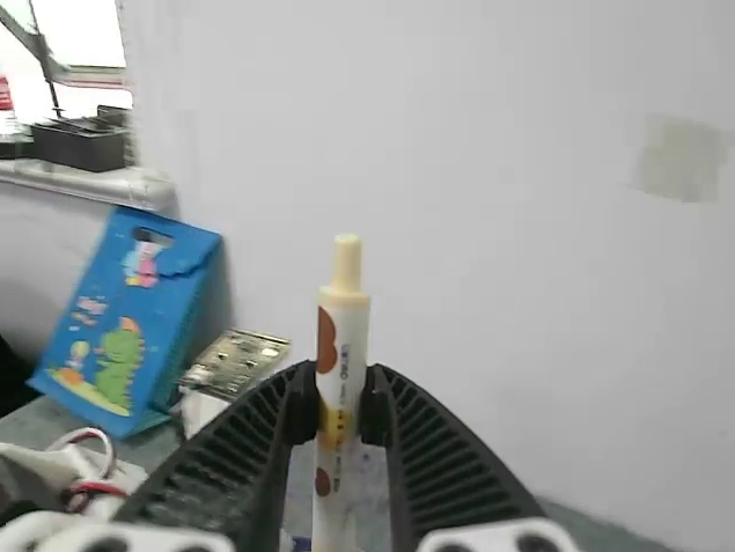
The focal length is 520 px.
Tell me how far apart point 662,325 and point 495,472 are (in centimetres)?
44.3

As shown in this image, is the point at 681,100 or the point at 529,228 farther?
the point at 529,228

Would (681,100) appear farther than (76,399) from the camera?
No

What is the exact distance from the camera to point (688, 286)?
43.6 centimetres

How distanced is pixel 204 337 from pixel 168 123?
299mm

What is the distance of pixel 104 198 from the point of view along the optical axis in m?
0.750

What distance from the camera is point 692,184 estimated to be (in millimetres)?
409

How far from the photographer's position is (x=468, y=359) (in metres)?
0.566

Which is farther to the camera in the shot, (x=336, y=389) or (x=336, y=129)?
(x=336, y=129)

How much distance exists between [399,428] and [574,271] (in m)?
0.417

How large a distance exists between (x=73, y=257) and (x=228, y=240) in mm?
357

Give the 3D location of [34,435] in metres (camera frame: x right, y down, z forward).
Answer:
(-0.396, 0.190, 0.628)

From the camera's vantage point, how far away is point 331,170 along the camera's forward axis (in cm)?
56.3

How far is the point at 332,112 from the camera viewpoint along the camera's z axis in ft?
1.775

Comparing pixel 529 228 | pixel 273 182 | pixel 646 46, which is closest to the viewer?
pixel 646 46

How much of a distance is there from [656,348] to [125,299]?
0.620m

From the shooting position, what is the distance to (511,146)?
46.6 centimetres

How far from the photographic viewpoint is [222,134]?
62.1 centimetres

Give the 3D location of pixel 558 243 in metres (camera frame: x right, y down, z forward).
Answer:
(0.174, -0.030, 0.474)

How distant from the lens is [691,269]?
430 mm

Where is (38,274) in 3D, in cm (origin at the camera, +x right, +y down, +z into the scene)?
(-58.3, -0.2, 94.0)

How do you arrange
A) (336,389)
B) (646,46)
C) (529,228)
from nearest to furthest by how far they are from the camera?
(336,389) < (646,46) < (529,228)

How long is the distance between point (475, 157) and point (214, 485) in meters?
0.444
